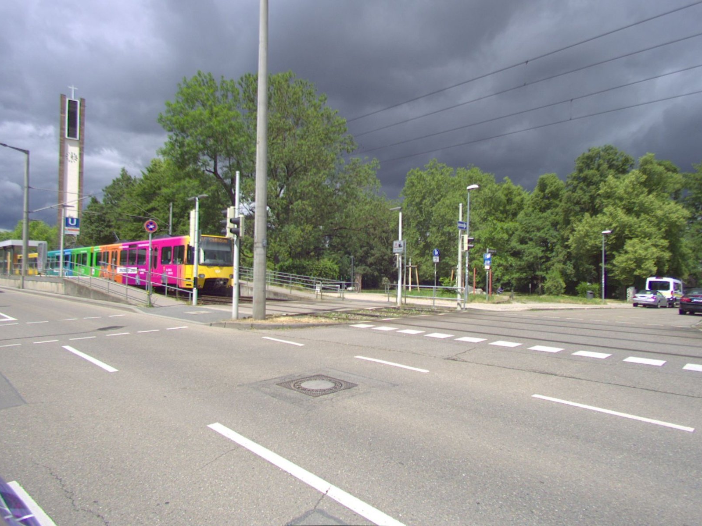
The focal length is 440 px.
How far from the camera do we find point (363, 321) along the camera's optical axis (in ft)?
41.2

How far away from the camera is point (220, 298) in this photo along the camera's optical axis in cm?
2330

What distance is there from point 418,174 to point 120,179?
44715 mm

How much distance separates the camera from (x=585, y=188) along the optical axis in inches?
2112

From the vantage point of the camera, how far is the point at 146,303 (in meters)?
16.9

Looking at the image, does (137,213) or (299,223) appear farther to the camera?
(137,213)

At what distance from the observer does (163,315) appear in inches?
549

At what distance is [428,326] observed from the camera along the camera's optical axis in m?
11.4

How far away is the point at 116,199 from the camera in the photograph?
50118mm

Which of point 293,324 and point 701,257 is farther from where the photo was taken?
point 701,257

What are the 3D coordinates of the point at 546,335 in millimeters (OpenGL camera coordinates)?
(4322, -1572, -9858)

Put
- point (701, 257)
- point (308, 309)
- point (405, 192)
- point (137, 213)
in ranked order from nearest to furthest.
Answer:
point (308, 309), point (137, 213), point (701, 257), point (405, 192)

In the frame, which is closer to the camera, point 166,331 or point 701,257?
point 166,331

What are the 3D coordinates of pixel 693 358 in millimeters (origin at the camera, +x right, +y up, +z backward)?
(5611, -1519, -7381)

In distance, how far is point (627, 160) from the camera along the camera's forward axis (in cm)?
5403

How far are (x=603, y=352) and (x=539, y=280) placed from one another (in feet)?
192

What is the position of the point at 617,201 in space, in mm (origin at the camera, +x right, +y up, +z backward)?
(28362, 6312, -47566)

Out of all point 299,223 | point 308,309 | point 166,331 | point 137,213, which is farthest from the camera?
point 137,213

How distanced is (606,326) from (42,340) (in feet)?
45.5

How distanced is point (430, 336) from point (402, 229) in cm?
6737

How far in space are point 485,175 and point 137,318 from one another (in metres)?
71.0

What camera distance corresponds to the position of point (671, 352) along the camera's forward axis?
7861mm

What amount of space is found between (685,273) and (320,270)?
44.2 m
